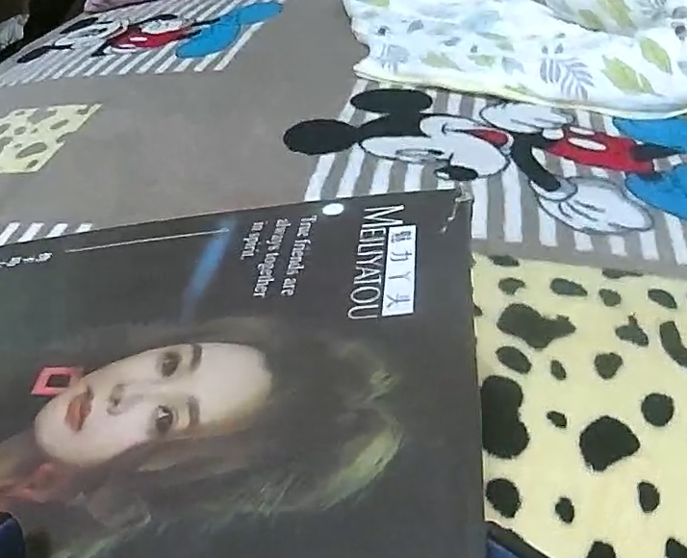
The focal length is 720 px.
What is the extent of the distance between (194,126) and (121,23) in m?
0.417

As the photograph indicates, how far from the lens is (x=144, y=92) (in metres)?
0.729

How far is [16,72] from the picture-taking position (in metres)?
0.863

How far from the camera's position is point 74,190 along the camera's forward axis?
574 millimetres

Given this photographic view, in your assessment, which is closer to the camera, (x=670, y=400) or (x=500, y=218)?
(x=670, y=400)

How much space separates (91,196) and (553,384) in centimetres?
39.2

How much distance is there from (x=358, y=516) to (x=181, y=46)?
0.807m

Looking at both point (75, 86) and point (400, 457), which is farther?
point (75, 86)

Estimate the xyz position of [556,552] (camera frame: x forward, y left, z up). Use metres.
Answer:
(0.286, -0.096, -0.115)

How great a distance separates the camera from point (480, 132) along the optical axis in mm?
587

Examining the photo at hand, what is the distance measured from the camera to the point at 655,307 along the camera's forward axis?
40.6 cm

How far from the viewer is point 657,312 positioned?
15.82 inches

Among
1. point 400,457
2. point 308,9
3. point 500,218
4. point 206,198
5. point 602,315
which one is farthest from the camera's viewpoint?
point 308,9

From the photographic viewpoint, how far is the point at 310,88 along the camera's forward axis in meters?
0.688

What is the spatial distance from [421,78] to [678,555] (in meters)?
0.505

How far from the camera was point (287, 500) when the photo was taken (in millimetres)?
123

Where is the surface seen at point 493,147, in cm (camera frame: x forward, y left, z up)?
(56.2, -12.1, 10.6)
